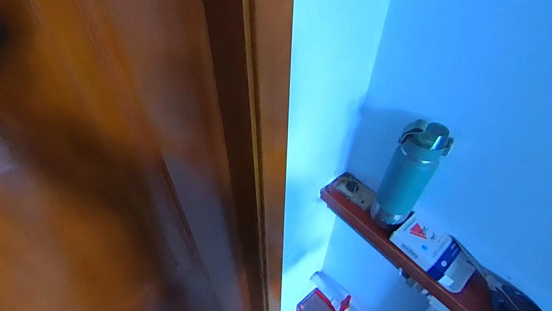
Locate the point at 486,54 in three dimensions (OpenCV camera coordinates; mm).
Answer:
(284, -136, 353)

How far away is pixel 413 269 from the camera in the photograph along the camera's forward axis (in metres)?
0.544

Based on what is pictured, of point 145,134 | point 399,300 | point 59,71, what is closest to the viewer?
point 59,71

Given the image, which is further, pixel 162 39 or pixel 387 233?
pixel 387 233

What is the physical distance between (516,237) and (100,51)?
0.712m

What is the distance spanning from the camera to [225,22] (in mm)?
380

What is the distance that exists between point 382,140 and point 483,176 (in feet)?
0.660

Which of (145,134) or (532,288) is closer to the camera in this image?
(145,134)

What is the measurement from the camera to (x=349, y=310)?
40.58 inches

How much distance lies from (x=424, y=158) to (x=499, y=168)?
10.6cm

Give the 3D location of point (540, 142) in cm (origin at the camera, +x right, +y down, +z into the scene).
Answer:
(33.8, -1.7, 33.4)

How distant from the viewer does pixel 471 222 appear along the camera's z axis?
52.0 centimetres

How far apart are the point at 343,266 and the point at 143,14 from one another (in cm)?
104.8

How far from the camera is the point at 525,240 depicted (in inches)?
17.73

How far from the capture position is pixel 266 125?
41.1 cm

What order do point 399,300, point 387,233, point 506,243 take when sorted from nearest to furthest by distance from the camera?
point 506,243
point 387,233
point 399,300

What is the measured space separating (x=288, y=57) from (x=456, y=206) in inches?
17.96

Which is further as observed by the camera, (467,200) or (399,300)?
(399,300)

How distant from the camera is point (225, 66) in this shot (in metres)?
0.422

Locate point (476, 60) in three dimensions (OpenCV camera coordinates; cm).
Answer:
(28.3, -13.5, 36.9)

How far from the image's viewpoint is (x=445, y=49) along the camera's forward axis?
0.412 meters

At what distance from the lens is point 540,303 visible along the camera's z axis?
0.479m

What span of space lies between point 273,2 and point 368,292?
1056 millimetres
